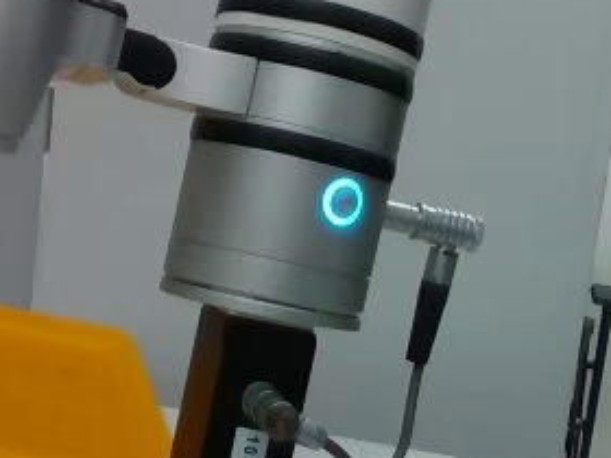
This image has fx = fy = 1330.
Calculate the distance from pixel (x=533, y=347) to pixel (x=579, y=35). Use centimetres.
They're about 22 centimetres apart.

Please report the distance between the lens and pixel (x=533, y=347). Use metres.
I'd estimate 0.96 metres.

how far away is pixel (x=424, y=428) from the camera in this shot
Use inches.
38 inches, roughly.

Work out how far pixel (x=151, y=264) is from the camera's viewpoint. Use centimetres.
It's about 94 centimetres away.

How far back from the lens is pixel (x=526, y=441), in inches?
38 inches or so.

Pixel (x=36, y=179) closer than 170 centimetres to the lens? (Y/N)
Y

